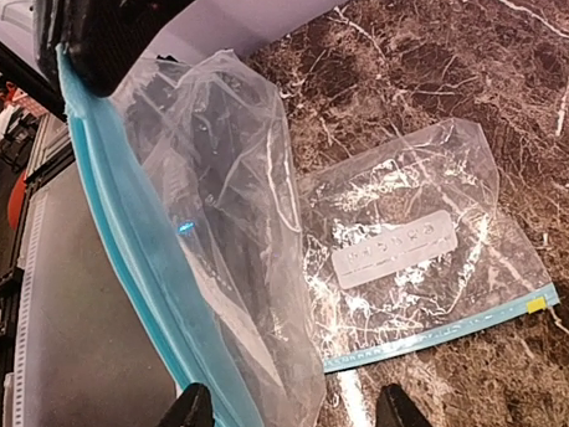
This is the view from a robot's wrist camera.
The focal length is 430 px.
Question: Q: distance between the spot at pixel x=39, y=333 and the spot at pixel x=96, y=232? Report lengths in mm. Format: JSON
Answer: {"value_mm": 195}

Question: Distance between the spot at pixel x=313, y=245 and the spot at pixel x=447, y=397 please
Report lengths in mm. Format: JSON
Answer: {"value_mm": 191}

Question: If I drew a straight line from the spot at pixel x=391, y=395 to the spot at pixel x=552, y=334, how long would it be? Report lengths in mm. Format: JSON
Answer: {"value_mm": 264}

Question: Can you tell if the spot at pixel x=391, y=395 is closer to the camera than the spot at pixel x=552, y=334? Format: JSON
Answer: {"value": true}

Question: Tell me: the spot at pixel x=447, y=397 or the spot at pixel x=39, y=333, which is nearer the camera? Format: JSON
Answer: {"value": "spot at pixel x=447, y=397"}

